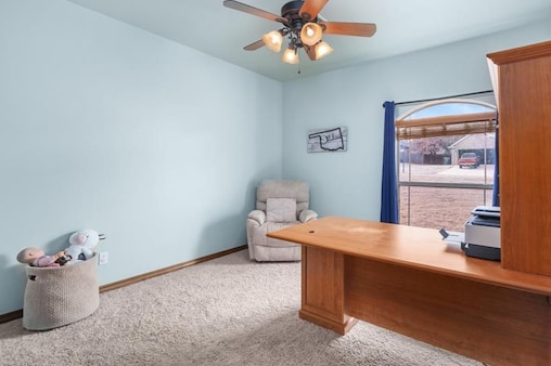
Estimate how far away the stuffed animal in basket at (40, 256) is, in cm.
208.8
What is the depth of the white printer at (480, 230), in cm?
140.3
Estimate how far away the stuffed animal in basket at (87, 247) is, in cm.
233.0
